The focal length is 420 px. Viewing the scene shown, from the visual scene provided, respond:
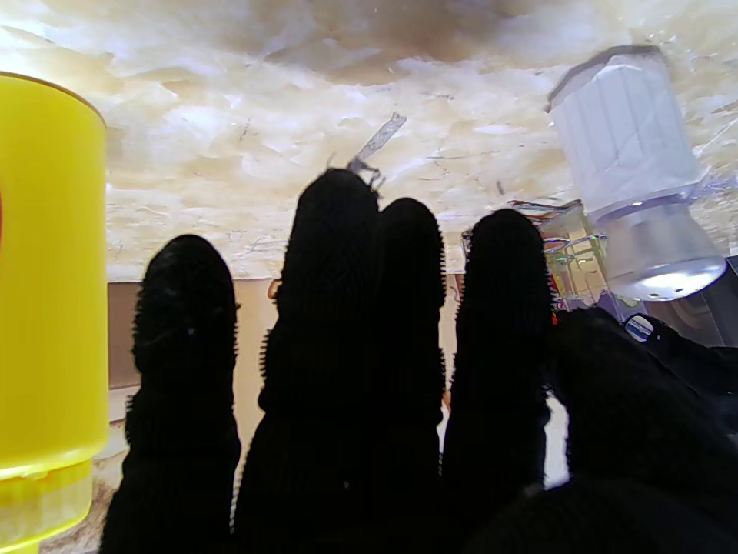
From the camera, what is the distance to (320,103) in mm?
166

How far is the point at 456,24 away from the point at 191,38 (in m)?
0.083

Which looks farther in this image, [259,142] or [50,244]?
[259,142]

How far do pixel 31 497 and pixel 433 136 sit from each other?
0.193m

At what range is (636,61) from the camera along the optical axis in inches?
5.86

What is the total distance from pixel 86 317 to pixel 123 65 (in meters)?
0.080

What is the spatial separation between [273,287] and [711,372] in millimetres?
373

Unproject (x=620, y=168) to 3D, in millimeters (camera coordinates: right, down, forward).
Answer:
(91, -40, 146)

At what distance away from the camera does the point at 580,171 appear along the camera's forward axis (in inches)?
6.32

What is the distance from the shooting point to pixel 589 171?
0.157m

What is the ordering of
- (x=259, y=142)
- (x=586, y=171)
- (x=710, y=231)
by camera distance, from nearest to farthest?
1. (x=586, y=171)
2. (x=259, y=142)
3. (x=710, y=231)

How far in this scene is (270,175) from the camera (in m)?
0.219

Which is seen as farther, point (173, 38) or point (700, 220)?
point (700, 220)

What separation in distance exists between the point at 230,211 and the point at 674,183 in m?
0.226

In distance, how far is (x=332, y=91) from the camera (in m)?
0.160

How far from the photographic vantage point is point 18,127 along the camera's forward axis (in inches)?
5.21

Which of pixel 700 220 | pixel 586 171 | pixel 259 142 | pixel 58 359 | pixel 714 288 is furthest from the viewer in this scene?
pixel 714 288

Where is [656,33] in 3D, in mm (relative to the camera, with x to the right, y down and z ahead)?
(106, -90, 146)

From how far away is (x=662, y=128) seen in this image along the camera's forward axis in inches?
5.61

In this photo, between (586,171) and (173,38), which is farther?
(586,171)

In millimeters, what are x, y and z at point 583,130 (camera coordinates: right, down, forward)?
(84, -57, 158)

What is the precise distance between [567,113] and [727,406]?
0.238 m

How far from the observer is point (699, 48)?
156 mm
